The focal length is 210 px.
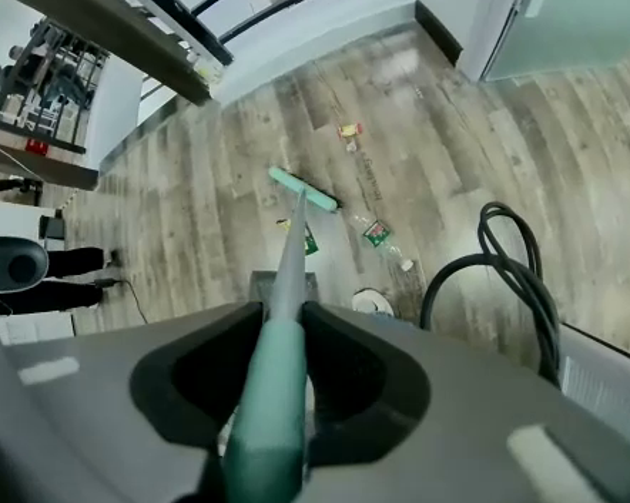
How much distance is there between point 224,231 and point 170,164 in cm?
54.1

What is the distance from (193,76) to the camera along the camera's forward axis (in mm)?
643

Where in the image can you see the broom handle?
[271, 413]

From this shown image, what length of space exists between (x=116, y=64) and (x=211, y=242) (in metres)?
2.693

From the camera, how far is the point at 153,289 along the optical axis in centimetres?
99.7

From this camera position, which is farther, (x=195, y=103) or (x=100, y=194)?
(x=100, y=194)

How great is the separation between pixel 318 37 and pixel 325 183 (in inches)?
23.22

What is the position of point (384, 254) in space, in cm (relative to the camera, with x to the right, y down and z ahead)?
(21.7, 1.3, 68.2)

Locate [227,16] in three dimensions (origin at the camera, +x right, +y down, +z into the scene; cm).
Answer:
(-32.9, -92.6, 49.6)

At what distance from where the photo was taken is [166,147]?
3.048 ft

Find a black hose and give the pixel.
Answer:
(506, 271)

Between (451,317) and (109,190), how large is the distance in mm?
2092

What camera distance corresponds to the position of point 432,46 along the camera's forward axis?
55.1cm

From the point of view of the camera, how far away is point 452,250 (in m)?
0.625

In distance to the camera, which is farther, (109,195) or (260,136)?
(109,195)

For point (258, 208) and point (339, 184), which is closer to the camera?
point (339, 184)

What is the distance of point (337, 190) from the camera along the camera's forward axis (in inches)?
27.72

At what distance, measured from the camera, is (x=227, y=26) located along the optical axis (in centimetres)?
53.1

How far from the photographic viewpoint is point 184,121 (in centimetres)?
88.2
